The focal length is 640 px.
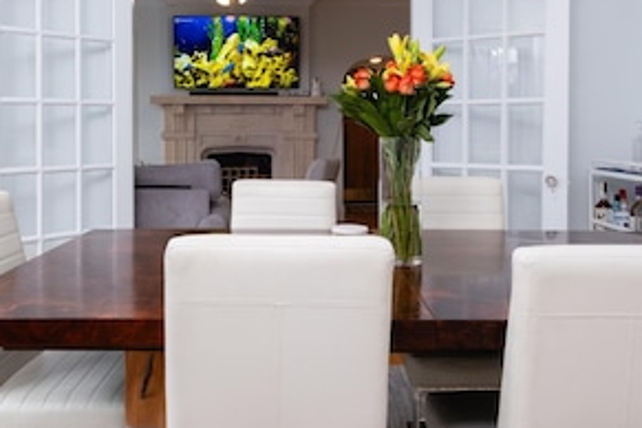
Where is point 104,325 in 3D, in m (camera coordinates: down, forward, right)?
(0.21, 1.29, -0.42)

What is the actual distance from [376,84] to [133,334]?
819 millimetres

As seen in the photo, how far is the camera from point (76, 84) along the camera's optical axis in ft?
10.3

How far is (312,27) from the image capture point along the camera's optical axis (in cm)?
731

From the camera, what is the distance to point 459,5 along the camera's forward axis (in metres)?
3.26

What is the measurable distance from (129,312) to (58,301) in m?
0.20

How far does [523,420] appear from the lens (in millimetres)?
1167

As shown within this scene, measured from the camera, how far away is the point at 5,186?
10.1 ft

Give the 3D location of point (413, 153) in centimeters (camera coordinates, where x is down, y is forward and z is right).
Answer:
(-17, 172, 25)

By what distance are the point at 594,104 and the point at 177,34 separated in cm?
493

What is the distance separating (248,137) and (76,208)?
4009 mm

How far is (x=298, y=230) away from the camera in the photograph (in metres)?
2.25

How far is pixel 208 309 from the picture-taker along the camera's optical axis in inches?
44.1

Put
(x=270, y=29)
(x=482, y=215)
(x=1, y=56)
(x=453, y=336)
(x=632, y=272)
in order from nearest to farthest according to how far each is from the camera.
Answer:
(x=632, y=272)
(x=453, y=336)
(x=482, y=215)
(x=1, y=56)
(x=270, y=29)

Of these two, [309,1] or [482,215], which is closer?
[482,215]

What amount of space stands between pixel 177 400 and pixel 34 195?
2.32m

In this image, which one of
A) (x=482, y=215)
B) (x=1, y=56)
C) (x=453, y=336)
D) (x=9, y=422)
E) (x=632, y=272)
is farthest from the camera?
(x=1, y=56)

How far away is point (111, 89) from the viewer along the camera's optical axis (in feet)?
10.6

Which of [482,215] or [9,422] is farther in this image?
[482,215]

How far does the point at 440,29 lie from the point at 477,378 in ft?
6.84

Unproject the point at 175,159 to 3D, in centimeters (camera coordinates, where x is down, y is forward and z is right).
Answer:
(-63, 704, -161)

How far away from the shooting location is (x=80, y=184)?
127 inches

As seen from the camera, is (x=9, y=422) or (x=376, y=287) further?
(x=9, y=422)
